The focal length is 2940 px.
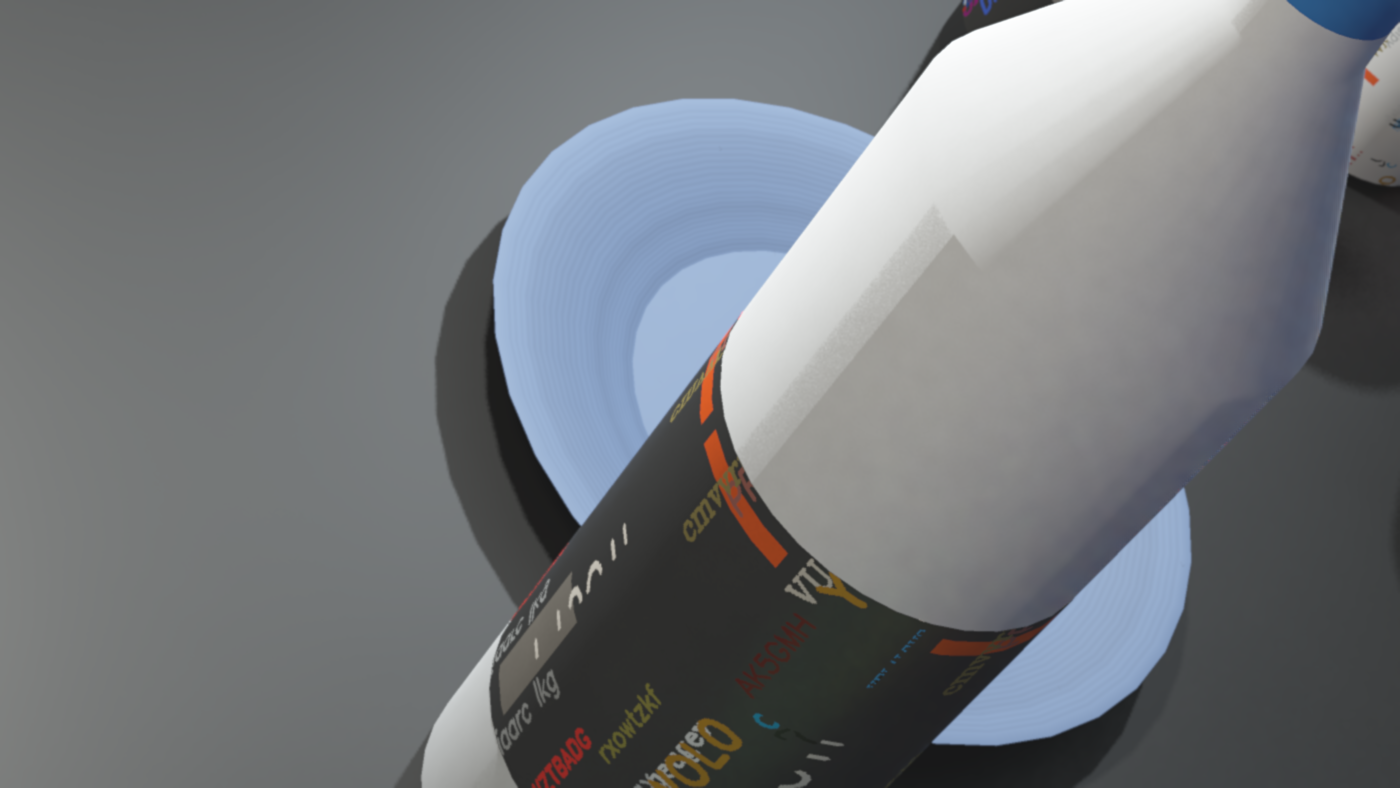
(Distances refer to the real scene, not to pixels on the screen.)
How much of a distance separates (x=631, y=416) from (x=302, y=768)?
0.152 m

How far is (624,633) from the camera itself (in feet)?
1.980

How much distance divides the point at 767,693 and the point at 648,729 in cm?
3.3

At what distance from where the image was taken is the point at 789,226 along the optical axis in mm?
849

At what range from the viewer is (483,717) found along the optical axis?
0.655 meters

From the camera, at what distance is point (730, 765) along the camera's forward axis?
60.4 centimetres

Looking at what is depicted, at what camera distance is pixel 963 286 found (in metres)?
0.513

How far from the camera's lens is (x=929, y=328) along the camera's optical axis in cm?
52.2

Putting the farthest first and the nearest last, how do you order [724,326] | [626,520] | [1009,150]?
[724,326] > [626,520] > [1009,150]

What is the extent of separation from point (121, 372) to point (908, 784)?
224 mm

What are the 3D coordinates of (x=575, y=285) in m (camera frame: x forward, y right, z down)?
(0.787, -0.033, -0.029)

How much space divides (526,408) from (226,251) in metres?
0.088

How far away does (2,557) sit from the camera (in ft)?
2.185

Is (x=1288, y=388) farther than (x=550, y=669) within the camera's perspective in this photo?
Yes

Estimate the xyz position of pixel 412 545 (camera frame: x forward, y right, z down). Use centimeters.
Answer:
(72.3, -7.1, 3.7)

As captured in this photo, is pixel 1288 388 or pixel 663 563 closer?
pixel 663 563

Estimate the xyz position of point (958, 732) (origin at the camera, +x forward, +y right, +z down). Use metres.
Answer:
(0.746, 0.066, 0.086)

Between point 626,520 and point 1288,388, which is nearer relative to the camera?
point 626,520

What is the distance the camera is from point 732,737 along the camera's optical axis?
59.8 centimetres

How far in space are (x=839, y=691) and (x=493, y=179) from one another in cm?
27.4

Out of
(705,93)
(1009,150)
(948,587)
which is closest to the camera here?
(1009,150)

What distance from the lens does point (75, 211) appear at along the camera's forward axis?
2.421 feet

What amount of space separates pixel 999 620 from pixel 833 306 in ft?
0.241
